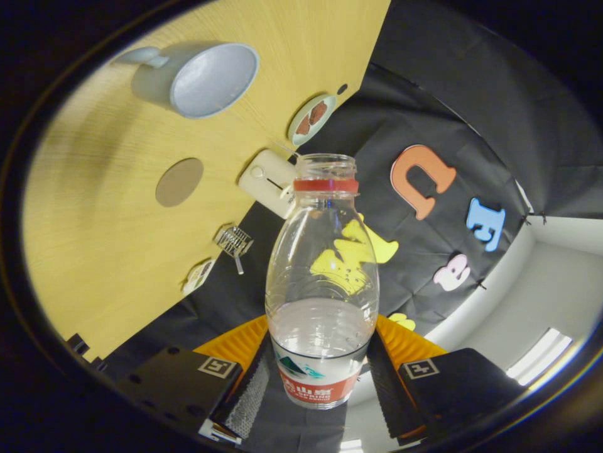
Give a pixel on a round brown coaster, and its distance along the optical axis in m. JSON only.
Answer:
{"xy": [179, 182], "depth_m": 0.302}

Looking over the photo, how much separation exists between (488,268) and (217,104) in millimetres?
1561

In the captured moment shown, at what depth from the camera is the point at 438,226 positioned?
0.845 metres

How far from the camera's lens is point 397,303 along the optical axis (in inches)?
38.24

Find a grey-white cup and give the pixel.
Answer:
(200, 78)

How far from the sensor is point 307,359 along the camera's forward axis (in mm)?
86

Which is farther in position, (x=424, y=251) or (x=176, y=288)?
(x=424, y=251)

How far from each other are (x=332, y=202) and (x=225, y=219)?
585 mm

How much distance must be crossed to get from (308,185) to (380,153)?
0.811 m

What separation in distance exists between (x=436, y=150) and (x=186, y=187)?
3.180 ft

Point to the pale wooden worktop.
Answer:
(102, 251)

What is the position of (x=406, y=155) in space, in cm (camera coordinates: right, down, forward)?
(44.0, -35.6, 75.6)

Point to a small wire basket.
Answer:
(233, 241)

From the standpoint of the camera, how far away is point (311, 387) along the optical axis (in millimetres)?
90

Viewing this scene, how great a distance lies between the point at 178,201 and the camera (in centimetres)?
33.5

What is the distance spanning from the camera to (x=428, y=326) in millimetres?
1023

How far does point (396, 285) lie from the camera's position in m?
0.938

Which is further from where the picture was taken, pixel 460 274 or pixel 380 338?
pixel 460 274

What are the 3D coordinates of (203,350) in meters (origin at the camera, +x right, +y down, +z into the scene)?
(-0.055, 0.074, 0.081)

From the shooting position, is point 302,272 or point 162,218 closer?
point 302,272

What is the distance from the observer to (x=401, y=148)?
2.455 ft
